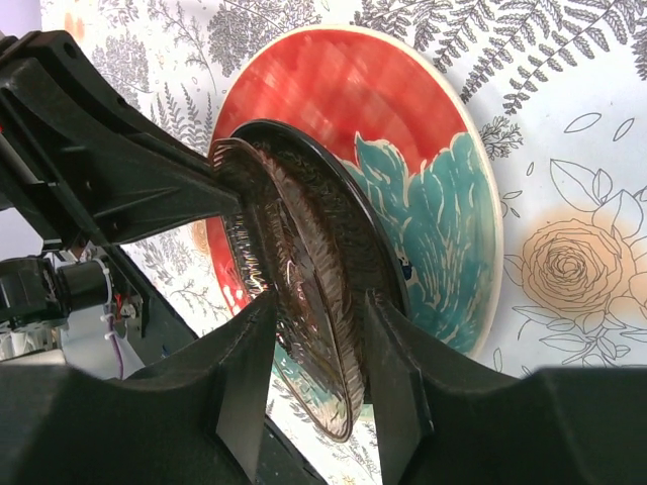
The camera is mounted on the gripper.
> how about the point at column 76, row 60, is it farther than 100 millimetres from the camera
yes
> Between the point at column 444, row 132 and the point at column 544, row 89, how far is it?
Around 4.2 centimetres.
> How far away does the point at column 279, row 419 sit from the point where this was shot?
About 33.1 centimetres.
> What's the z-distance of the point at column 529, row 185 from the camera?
That's 16.7 centimetres.
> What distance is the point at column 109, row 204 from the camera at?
I'd say 21.0 centimetres.
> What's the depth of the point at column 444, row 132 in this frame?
The point at column 444, row 132 sits about 16.5 centimetres away.
